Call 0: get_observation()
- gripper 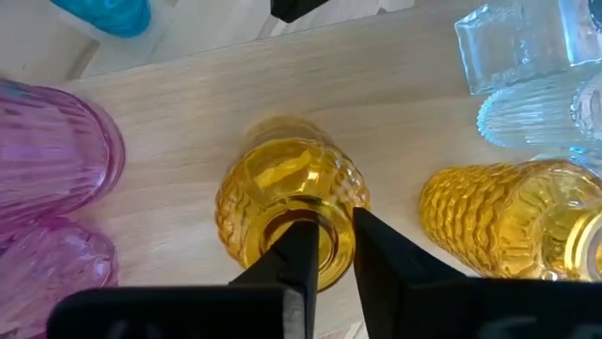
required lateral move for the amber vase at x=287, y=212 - left
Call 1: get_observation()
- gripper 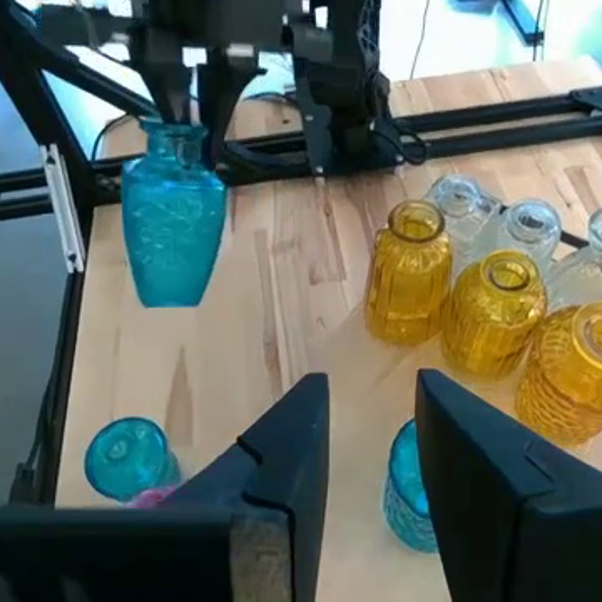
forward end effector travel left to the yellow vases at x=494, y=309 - 22 centimeters
